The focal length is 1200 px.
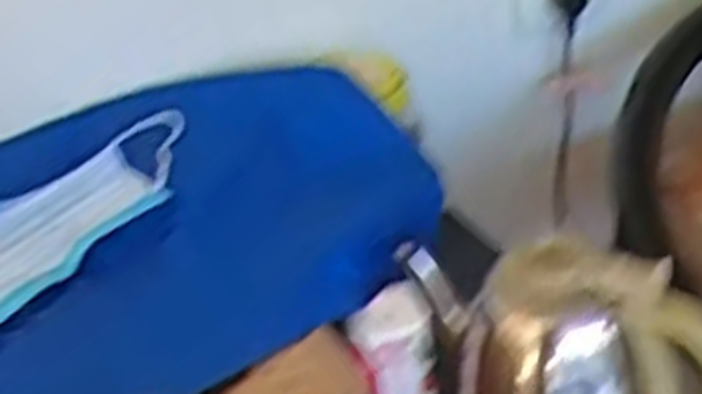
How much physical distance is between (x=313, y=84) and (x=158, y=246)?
173 millimetres

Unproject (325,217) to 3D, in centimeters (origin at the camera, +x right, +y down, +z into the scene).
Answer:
(-1.8, 1.4, 82.5)

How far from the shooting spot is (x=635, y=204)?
35.58 inches

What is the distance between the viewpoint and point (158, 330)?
29.88 inches

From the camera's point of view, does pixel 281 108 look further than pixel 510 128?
No

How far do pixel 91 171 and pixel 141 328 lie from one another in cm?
11.9

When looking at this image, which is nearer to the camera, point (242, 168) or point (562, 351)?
point (562, 351)

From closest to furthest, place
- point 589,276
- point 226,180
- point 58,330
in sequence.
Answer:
1. point 589,276
2. point 58,330
3. point 226,180

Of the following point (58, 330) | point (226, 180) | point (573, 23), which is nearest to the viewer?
point (58, 330)

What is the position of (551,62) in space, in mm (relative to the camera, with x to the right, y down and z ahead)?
(173, -117, 1032)

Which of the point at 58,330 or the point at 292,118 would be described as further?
the point at 292,118

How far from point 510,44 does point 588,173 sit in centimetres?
13.1

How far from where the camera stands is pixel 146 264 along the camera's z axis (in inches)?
30.38

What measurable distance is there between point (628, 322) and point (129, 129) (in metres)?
0.37

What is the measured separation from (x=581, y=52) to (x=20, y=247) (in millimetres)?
512

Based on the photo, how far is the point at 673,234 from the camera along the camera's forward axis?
36.70 inches

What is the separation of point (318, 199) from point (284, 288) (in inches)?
3.17

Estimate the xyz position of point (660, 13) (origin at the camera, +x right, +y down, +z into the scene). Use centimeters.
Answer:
(26.4, -15.6, 101.3)

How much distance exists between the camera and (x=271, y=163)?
0.83m

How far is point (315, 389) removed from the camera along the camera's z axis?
64.3cm

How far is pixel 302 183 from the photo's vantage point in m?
0.83

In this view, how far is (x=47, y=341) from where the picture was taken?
2.412ft

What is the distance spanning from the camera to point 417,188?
0.82 m
